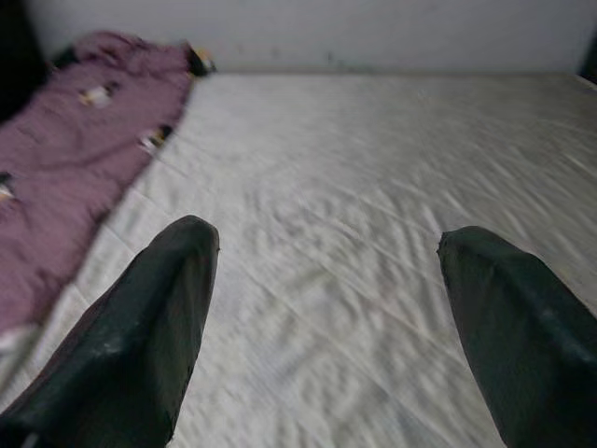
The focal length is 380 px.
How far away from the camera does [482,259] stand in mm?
81

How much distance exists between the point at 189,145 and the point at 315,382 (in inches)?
25.82

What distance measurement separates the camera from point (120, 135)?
0.88 m

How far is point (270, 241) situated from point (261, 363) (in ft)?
0.74

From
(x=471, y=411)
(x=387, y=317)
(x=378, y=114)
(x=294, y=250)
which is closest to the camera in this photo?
(x=471, y=411)

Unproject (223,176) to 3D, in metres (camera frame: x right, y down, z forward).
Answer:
(-0.164, -0.092, 0.801)

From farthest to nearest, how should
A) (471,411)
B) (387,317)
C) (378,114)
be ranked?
(378,114)
(387,317)
(471,411)

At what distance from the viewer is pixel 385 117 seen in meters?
1.04

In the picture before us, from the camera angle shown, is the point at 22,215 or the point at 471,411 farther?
the point at 22,215

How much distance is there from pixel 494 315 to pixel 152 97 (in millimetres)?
1128

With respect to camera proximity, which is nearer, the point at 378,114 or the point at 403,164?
the point at 403,164

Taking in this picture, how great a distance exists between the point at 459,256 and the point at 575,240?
712 mm

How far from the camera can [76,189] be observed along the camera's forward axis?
716mm

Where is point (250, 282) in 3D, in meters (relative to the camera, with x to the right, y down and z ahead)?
(-0.076, 0.094, 0.576)

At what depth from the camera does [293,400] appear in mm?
437

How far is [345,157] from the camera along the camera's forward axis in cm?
86.9

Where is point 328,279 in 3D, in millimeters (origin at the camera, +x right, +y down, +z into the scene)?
(43, 90, 580)

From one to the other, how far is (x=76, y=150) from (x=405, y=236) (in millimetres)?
728

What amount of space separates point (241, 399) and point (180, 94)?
0.90 metres

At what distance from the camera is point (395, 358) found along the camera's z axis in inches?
18.81

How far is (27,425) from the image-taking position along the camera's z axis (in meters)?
0.05

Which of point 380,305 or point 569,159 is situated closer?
point 380,305

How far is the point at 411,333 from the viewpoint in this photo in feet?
1.66
